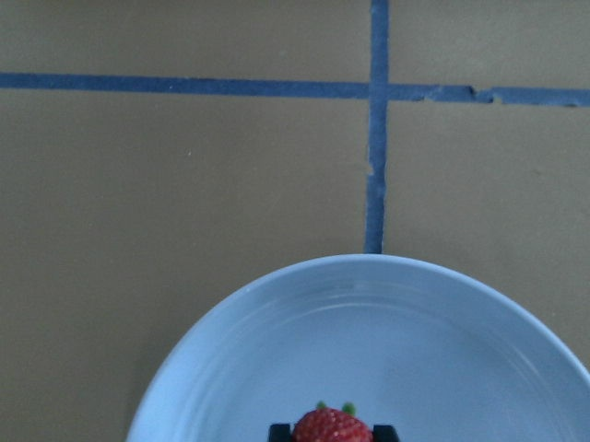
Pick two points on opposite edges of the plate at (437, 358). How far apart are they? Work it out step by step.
Actual size ≈ 17.8 cm
Edges: (175, 348), (566, 348)
Apparent size = 566 - 175 = 391 px
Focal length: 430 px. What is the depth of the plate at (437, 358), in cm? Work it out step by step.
Depth = focal length · actual size / apparent size = 430 · 17.8 / 391 = 19.6 cm
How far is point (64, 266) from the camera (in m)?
0.23
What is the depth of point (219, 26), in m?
0.25
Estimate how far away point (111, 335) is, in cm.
22.8
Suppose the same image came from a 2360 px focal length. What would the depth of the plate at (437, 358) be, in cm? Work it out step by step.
Depth = focal length · actual size / apparent size = 2360 · 17.8 / 391 = 107.4 cm
